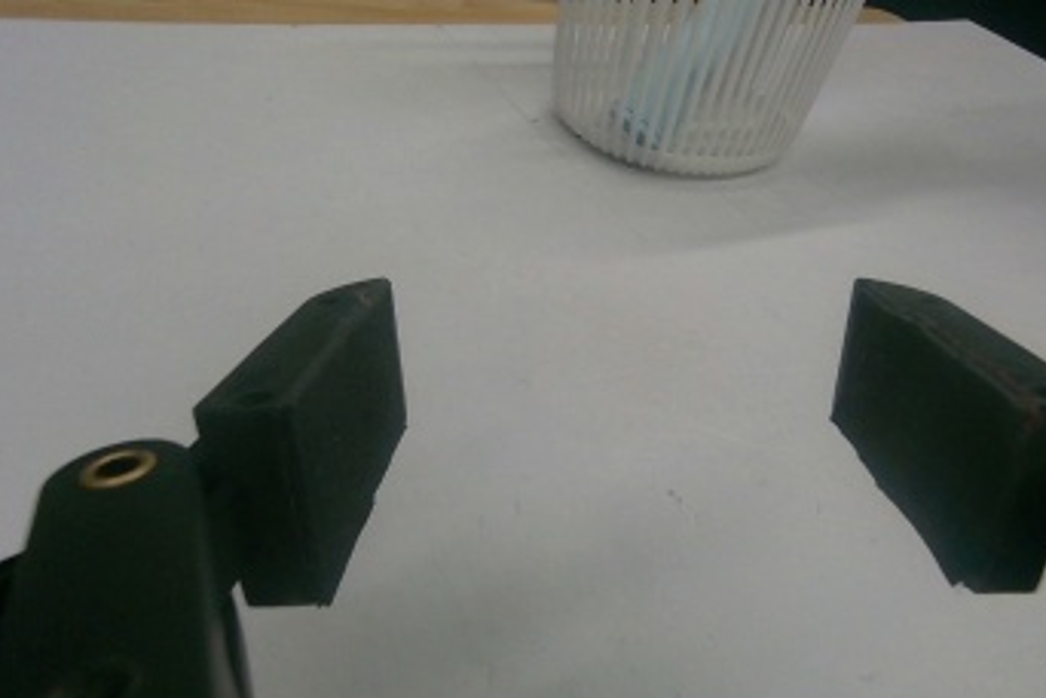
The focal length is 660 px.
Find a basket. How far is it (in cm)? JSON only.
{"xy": [695, 81], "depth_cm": 26.9}
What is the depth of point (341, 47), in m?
0.332
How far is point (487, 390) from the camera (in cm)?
19.0
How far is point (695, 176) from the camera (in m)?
0.308
